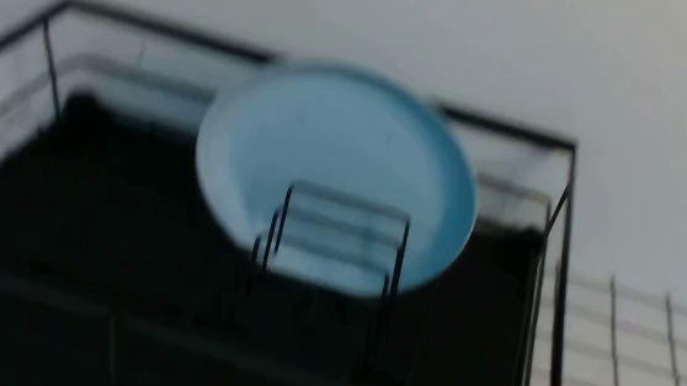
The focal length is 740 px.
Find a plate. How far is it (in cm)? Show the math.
Position in the image: (373, 166)
Endpoints: (303, 280), (369, 74)
Size in pixels = √((369 - 303)² + (280 - 74)²) = 216 px
Real size ≈ 15.0 cm
Distance = focal length × real size / size in pixels = 740 × 15.0 / 216 = 51.4 cm
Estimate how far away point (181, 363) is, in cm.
45.3
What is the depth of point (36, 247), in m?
0.494
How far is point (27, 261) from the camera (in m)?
0.485
